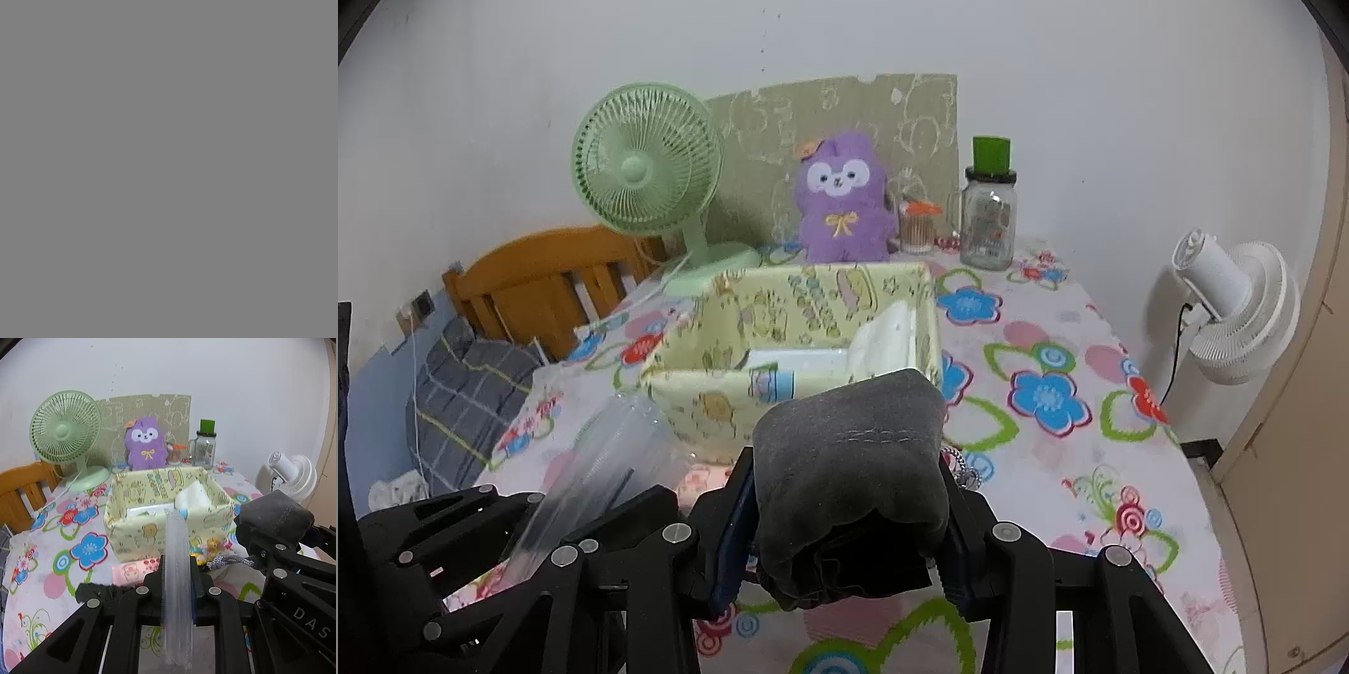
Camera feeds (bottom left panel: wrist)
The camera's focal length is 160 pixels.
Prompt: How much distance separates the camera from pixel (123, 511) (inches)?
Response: That's 13.0 in.

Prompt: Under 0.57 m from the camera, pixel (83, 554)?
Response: Yes.

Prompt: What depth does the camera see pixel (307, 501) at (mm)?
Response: The depth is 909 mm.

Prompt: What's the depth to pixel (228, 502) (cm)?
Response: 23.8 cm, roughly.

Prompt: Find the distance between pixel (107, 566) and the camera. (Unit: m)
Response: Somewhere near 0.250 m.

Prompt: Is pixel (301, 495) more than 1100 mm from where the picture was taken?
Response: No.

